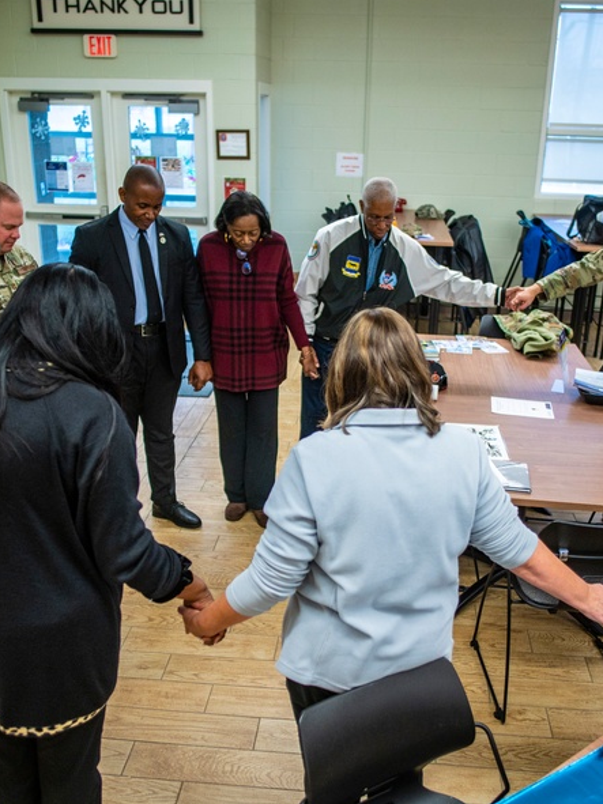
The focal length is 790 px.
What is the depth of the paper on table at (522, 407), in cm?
333.4
